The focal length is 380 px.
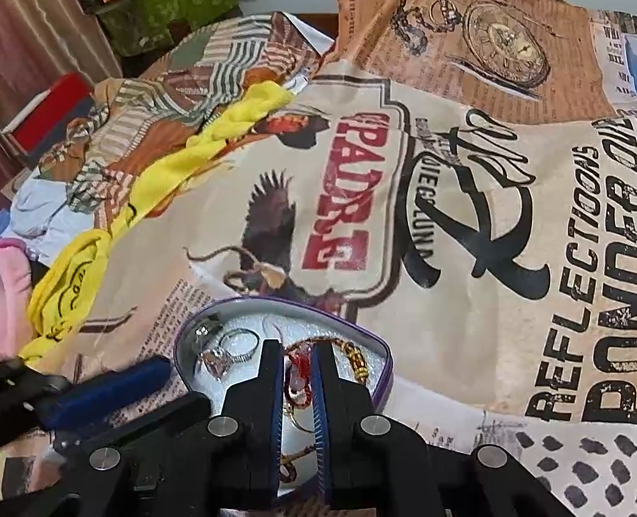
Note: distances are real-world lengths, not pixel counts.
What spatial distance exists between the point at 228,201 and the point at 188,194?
45 mm

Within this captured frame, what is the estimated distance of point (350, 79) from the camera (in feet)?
1.307

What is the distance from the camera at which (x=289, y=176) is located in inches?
9.76

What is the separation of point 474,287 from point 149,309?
7.37 inches

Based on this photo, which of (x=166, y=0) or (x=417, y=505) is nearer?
(x=417, y=505)

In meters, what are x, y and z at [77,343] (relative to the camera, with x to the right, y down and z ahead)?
(-0.197, 0.071, 0.259)

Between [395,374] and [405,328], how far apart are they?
0.083 ft

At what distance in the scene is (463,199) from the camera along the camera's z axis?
0.720 feet

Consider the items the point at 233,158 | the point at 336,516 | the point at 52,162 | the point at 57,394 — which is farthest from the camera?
the point at 52,162

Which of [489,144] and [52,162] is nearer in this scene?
[489,144]

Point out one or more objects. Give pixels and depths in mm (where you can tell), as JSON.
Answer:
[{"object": "bedspread", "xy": [516, 199], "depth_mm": 205}, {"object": "red thread bracelet", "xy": [296, 376]}]

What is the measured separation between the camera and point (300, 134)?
266mm

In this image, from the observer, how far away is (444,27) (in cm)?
38.3

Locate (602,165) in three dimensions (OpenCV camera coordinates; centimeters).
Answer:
(21.3, -6.9, 21.6)

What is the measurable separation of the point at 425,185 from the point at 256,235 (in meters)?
0.112

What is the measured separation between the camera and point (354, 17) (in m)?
0.424

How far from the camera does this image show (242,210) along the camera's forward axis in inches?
9.26

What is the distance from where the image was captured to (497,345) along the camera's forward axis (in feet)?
0.574
